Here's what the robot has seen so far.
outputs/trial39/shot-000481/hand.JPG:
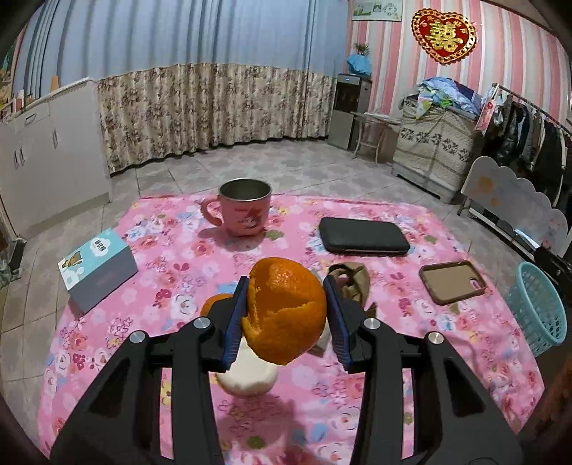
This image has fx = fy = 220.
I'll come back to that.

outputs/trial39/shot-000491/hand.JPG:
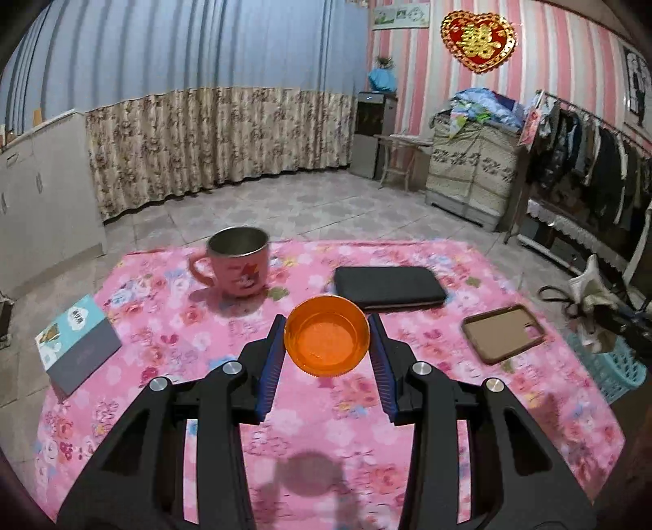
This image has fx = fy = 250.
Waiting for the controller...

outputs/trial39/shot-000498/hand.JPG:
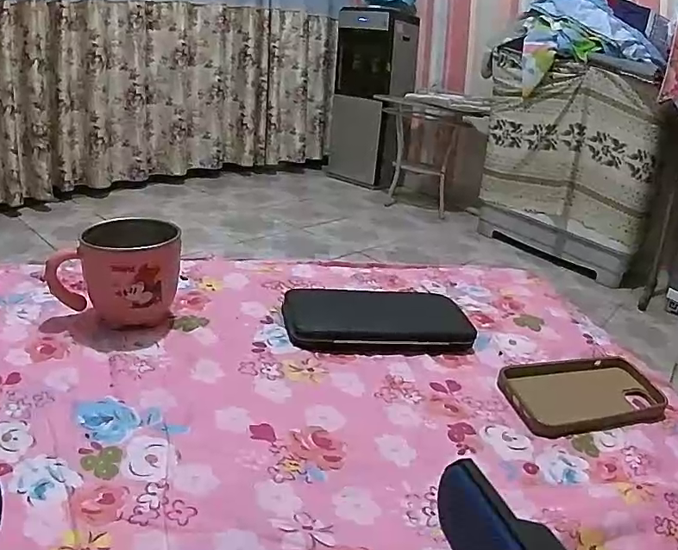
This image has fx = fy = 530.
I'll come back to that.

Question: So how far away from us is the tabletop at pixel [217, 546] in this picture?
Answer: 217 millimeters.

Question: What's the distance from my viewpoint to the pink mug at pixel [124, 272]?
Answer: It's roughly 358 millimeters from the lens.

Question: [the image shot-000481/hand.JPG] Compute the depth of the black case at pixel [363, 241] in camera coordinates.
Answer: Depth: 335 millimeters.

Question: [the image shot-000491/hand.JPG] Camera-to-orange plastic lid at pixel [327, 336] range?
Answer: Its depth is about 115 millimeters.

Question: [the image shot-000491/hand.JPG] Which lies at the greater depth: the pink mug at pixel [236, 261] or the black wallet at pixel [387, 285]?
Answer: The black wallet, I'd say.

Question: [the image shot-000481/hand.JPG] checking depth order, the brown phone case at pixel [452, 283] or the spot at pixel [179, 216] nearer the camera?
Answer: That's the brown phone case at pixel [452, 283].

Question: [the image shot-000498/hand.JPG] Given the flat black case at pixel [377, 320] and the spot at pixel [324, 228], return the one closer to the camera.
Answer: Should be the flat black case at pixel [377, 320].

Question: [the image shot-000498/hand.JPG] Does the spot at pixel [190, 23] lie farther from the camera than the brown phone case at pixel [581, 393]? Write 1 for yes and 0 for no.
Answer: 1

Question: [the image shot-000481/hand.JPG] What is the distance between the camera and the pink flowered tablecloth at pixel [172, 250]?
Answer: Estimated at 296 millimeters.

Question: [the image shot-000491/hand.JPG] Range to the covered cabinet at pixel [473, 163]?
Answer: The depth is 1714 millimeters.

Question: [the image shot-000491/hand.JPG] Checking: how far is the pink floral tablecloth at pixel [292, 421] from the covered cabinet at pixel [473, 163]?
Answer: roughly 2182 millimeters

